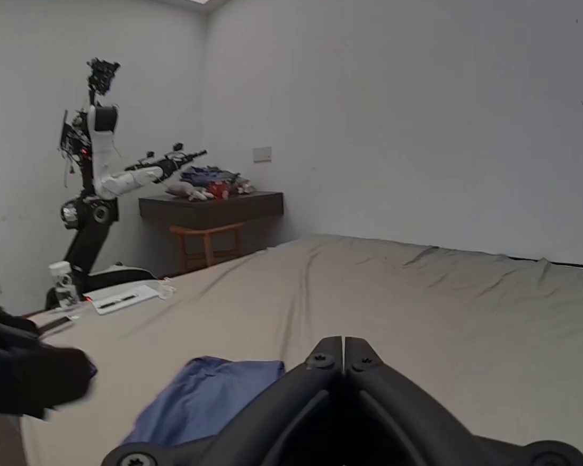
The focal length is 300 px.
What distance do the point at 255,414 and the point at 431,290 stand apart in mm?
898

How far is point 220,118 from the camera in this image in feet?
7.232

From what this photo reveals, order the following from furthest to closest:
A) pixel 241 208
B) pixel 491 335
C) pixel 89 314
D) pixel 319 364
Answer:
pixel 241 208 > pixel 89 314 > pixel 491 335 > pixel 319 364

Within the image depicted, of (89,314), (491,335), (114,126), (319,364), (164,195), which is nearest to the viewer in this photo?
(319,364)

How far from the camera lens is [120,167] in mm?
1934

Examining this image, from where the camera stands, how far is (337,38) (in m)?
1.399

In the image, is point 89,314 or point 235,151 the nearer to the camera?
point 89,314

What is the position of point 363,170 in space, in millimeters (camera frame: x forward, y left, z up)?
(1459, -358, 317)

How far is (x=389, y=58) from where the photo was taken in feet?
4.052

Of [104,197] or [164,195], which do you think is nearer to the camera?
[104,197]

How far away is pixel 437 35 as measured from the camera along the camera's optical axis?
1.049m

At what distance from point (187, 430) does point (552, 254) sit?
4.367ft

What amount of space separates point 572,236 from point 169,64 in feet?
9.173

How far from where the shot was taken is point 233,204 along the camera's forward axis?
1630 mm

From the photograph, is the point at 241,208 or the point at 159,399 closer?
the point at 159,399

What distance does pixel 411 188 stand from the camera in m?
1.302

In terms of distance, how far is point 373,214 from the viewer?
1.465m

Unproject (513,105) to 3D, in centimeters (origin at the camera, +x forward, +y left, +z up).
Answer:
(90.4, -87.9, 51.4)

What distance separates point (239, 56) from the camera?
6.403ft

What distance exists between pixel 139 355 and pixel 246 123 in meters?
1.738

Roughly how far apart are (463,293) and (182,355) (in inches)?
30.65

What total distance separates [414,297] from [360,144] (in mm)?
895

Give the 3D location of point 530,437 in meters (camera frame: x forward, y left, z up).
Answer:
(0.275, -0.328, -0.313)
